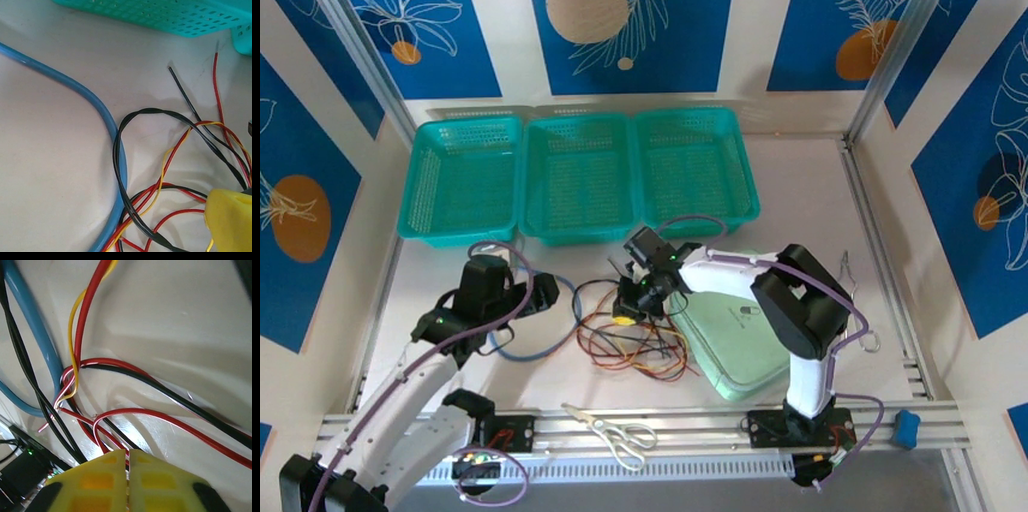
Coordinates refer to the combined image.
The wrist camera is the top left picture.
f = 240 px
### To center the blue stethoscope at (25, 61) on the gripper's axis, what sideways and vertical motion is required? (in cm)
6.6 left / 2.1 up

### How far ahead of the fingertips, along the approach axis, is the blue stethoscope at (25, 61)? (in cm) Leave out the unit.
14.6

